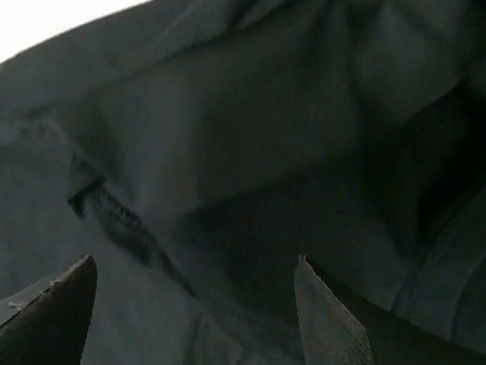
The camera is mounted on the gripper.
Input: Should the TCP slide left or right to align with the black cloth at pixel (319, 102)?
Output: right
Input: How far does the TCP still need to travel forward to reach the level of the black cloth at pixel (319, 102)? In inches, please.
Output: 1.8 inches
